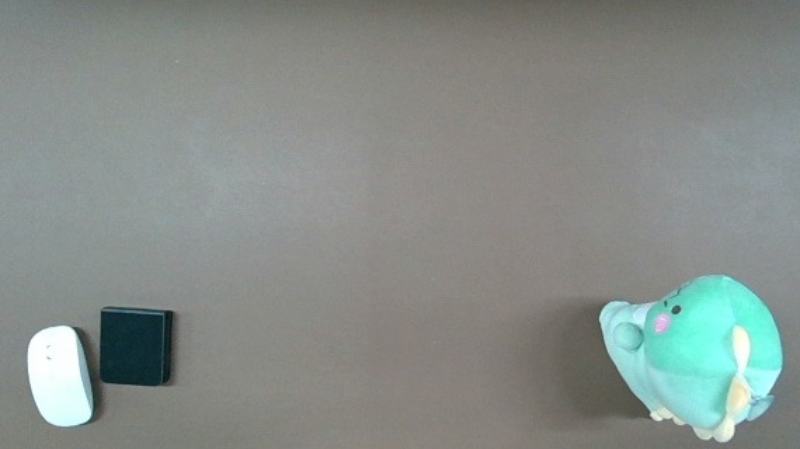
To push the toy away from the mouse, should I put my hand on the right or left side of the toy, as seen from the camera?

left

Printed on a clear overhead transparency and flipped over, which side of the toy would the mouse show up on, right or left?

right

